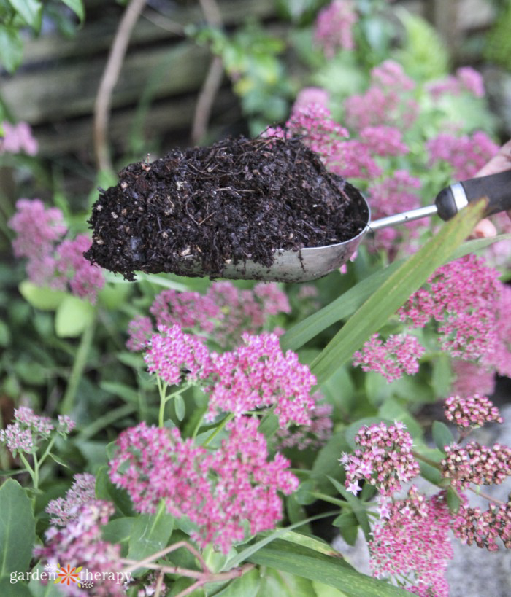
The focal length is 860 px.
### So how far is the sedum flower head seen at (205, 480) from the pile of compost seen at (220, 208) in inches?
approx. 7.1 inches

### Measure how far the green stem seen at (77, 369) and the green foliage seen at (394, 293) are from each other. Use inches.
approx. 15.4 inches

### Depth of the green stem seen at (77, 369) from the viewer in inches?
approx. 32.7 inches

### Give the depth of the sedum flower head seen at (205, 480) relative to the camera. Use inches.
approx. 19.4 inches

